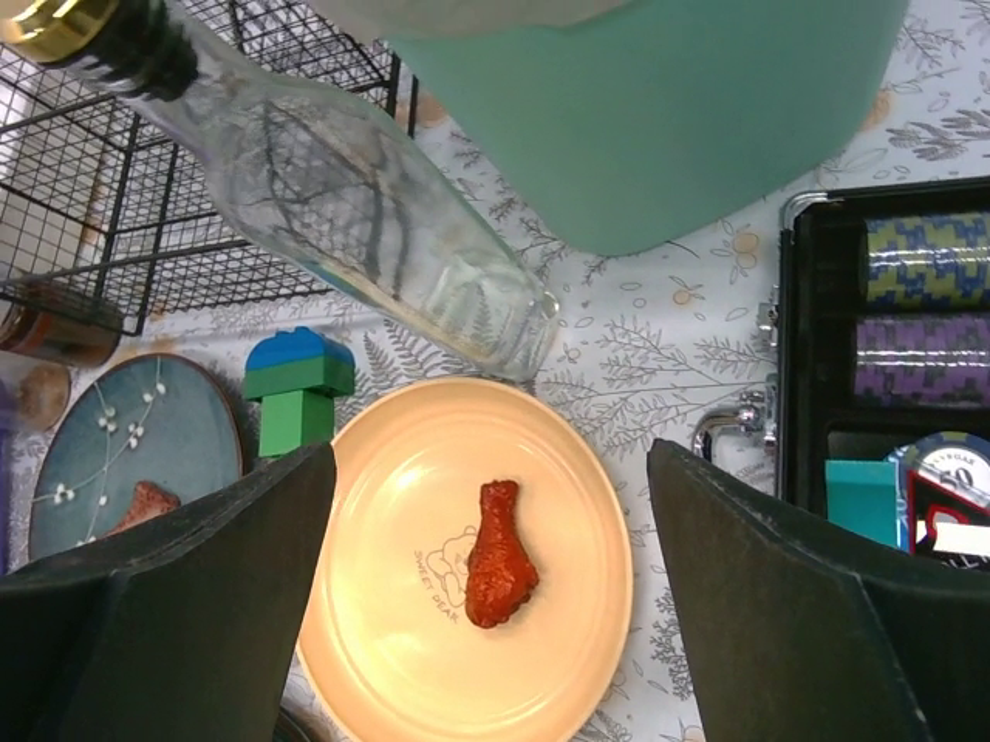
**Question:** If the robot picked up the yellow plate @ column 399, row 668, which horizontal direction would it need to carry it to reach the gold cap @ column 53, row 30?
**Answer:** left

**Question:** Would carrying the gold cap @ column 53, row 30 to the yellow plate @ column 399, row 668 move it farther from the camera or closer to the camera?
**Answer:** farther

**Question:** To get the poker chip case @ column 874, row 320 onto the yellow plate @ column 399, row 668, is the required image direction down or up?
**Answer:** down

**Question:** Which direction, right or left, gets the poker chip case @ column 874, row 320 over to the gold cap @ column 53, row 30?
**Answer:** left

**Question:** which direction in depth does the poker chip case @ column 874, row 320 travel to get to the gold cap @ column 53, row 30: farther from the camera or closer to it?
**Answer:** closer

**Question:** Relative to the photo, should the gold cap @ column 53, row 30 be pushed down or up so it arrives at the poker chip case @ column 874, row 320?
**Answer:** down

